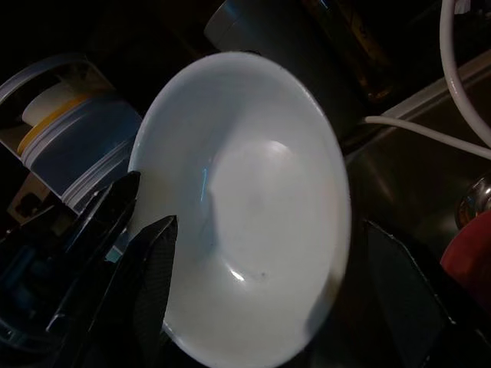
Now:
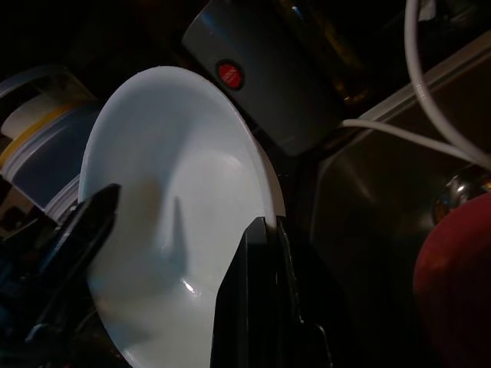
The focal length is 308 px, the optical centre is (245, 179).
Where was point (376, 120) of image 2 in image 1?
[400, 118]
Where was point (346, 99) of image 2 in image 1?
[369, 95]
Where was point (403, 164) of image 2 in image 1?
[427, 164]
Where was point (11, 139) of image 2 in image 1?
[31, 127]
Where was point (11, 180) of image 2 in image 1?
[29, 166]
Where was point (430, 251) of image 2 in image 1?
[455, 255]
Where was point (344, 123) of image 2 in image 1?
[366, 120]
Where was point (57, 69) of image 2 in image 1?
[77, 57]
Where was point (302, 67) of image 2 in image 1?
[326, 60]
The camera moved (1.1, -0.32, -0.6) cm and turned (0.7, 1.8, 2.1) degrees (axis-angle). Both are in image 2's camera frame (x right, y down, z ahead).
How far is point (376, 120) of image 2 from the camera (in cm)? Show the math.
In image 1: (400, 118)
Lens distortion: small
Without the rotation = (400, 118) rotated by (-0.7, -1.8, -2.1) degrees = (385, 117)
Parallax in x = 385 − 376 = 9 px, too small to triangulate
Depth by eye ≈ 43.3 cm
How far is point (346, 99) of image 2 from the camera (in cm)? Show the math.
In image 1: (369, 95)
Lens distortion: small
Without the rotation = (369, 95) rotated by (-0.7, -1.8, -2.1) degrees = (354, 96)
Parallax in x = 354 − 346 = 8 px, too small to triangulate
Depth by eye ≈ 47.0 cm
